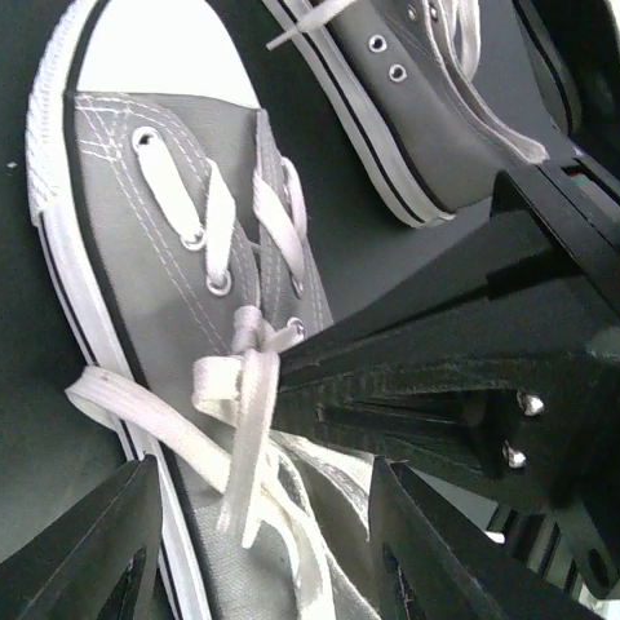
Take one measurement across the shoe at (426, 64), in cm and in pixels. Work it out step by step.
Actual span ≈ 8.5 cm
Edges: (341, 120), (480, 30)
Span in the image = √((480 - 341)² + (120 - 30)²) = 166 px
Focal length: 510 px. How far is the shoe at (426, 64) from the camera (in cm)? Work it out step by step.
Distance from the camera = focal length · actual span / span in the image = 510 · 8.5 / 166 = 26.1 cm
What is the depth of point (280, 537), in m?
0.150
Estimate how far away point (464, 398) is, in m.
0.136
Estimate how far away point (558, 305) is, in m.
0.103
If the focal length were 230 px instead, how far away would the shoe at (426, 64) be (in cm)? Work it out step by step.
Distance from the camera = focal length · actual span / span in the image = 230 · 8.5 / 166 = 11.8 cm
